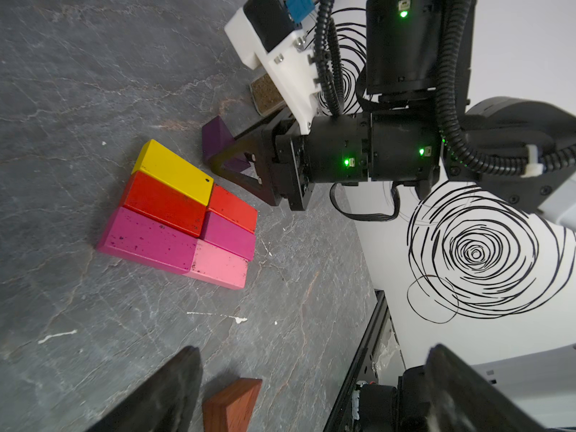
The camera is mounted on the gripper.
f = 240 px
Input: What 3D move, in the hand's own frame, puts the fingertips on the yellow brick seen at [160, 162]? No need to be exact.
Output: left 124 millimetres; up 37 millimetres; forward 134 millimetres
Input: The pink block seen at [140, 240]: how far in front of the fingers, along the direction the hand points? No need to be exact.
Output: 85 millimetres
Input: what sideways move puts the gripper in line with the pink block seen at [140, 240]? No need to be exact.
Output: left 122 millimetres
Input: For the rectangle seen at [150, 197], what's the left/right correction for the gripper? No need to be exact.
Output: left 124 millimetres
